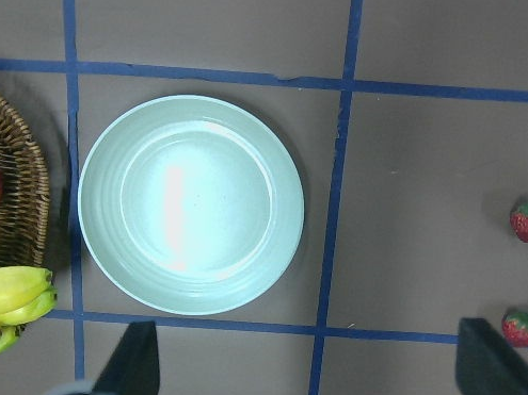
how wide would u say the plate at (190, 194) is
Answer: I'd put it at 19.6 centimetres.
